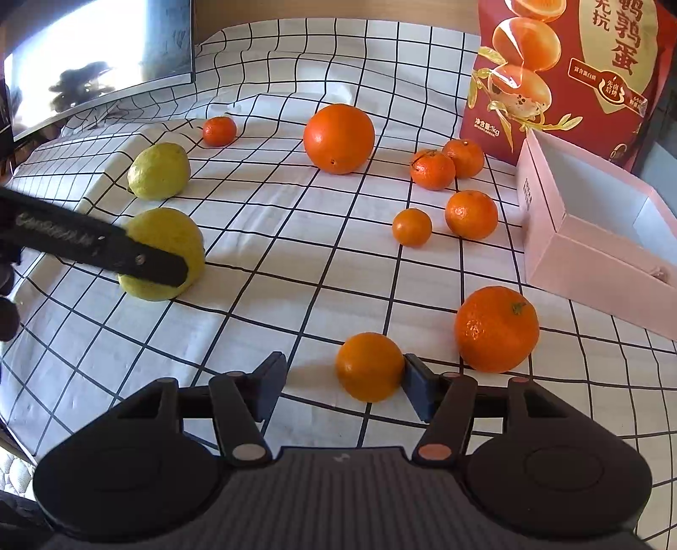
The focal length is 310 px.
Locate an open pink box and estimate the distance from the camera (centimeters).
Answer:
[593, 237], 16.0 centimeters

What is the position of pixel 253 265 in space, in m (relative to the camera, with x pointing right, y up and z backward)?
(-0.063, 0.014, -0.220)

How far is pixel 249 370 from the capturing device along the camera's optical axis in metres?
0.165

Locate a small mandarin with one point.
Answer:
(369, 366)

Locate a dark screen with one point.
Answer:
[97,64]

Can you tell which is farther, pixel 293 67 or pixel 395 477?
pixel 293 67

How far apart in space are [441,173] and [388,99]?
0.180 metres

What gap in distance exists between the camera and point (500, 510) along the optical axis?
3.7cm

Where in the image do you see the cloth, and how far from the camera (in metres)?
(296, 237), 0.241 metres

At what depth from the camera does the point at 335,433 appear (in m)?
0.144

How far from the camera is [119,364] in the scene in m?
0.161

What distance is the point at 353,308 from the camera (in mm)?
195

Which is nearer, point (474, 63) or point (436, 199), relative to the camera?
point (436, 199)

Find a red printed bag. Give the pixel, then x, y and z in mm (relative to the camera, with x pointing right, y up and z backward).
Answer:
[563, 72], at (254, 244, -231)

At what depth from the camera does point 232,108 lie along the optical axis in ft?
1.298

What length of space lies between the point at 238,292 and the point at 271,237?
2.26 inches

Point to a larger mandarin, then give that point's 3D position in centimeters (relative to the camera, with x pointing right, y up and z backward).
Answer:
[496, 329], at (7.8, -2.2, -14.6)

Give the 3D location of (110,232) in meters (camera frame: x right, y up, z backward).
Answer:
(-0.094, 0.022, -0.102)

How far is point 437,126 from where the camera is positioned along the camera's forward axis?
0.385m

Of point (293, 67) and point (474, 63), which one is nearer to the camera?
point (474, 63)

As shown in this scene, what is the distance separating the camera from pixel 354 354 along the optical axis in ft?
0.428

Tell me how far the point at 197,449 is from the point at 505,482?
2.35 inches

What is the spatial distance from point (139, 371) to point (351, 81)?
40.9 cm
